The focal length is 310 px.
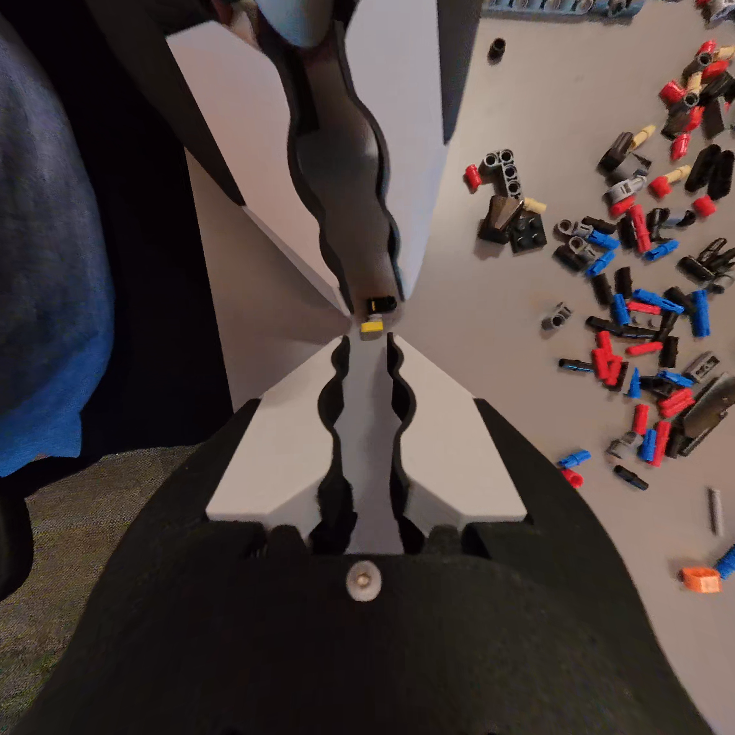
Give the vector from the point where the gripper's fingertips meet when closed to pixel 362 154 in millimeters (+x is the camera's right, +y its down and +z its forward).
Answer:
(-3, -97, 10)

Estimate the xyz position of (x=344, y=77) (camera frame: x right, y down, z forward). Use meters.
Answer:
(-0.006, -0.082, 0.087)

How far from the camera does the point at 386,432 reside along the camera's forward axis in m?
0.164

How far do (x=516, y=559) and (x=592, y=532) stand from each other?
0.058 ft

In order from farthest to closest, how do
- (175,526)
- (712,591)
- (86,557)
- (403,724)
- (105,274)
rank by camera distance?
1. (86,557)
2. (105,274)
3. (712,591)
4. (175,526)
5. (403,724)

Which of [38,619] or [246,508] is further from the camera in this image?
[38,619]

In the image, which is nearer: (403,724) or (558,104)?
(403,724)

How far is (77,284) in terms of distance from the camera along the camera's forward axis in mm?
195

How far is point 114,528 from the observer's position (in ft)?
3.026

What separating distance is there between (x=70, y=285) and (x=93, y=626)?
22.1 centimetres

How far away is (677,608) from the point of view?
0.162 meters

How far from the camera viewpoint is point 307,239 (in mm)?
115

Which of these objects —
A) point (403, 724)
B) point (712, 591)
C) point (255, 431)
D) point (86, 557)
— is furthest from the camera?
point (86, 557)

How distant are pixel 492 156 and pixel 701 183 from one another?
10.7cm

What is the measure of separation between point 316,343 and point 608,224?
0.527 feet

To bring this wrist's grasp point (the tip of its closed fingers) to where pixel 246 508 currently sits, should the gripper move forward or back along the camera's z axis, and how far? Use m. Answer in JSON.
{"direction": "back", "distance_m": 0.089}

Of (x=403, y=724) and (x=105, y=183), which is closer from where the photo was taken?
(x=403, y=724)

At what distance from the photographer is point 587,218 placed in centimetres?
15.7

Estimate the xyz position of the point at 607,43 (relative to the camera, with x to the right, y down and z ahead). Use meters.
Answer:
(0.124, -0.168, 0.160)

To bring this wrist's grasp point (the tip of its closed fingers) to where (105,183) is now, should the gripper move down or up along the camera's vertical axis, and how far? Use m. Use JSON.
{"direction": "up", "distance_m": 0.113}

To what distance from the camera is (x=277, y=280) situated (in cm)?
16.4

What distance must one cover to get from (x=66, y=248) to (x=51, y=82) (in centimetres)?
12.3

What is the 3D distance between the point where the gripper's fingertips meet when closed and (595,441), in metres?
0.131

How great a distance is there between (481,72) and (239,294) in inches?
6.78

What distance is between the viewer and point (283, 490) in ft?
0.220

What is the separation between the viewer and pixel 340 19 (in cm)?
8.5

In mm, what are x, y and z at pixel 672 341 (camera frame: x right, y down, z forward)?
(154, -13, 155)
